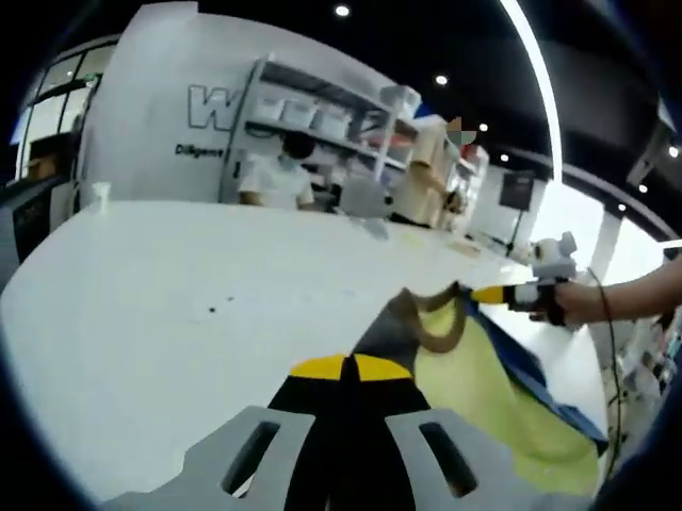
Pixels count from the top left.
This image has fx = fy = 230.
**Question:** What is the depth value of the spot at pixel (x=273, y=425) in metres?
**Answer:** approximately 0.054 m

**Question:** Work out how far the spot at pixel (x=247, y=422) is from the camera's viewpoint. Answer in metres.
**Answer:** approximately 0.052 m

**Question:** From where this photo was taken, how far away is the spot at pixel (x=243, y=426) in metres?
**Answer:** approximately 0.049 m

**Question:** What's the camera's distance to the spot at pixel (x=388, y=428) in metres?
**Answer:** approximately 0.050 m

